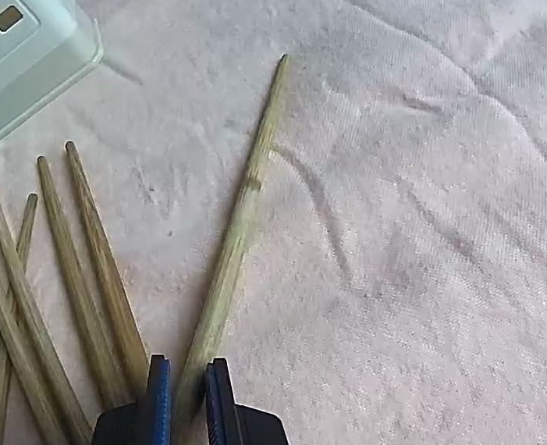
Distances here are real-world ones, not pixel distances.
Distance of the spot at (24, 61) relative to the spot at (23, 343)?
15.0 cm
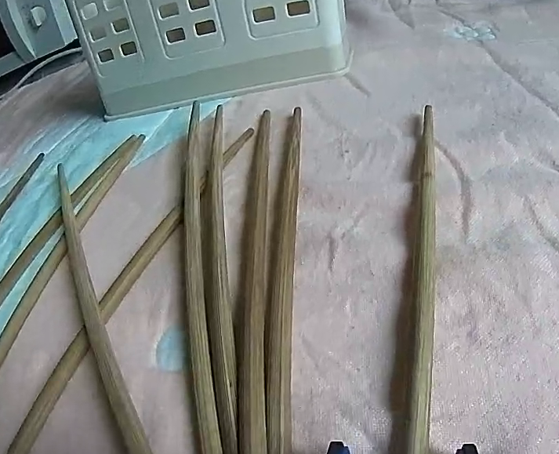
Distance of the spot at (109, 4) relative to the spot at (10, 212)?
15.4 cm
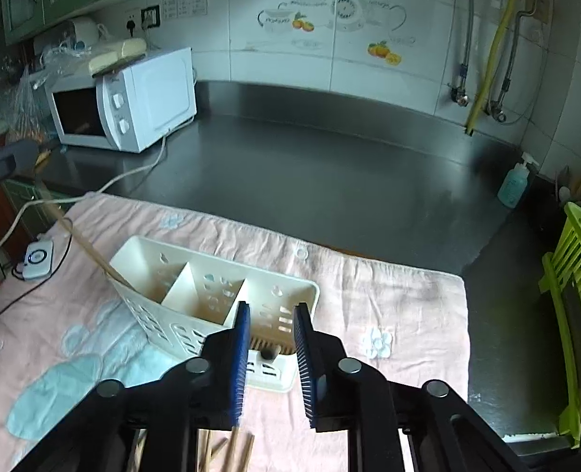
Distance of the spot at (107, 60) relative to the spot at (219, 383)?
94.7 cm
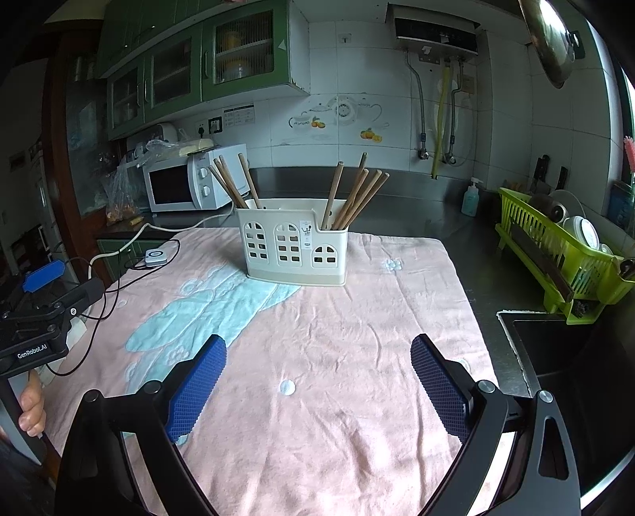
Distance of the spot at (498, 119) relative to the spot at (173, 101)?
135.7 cm
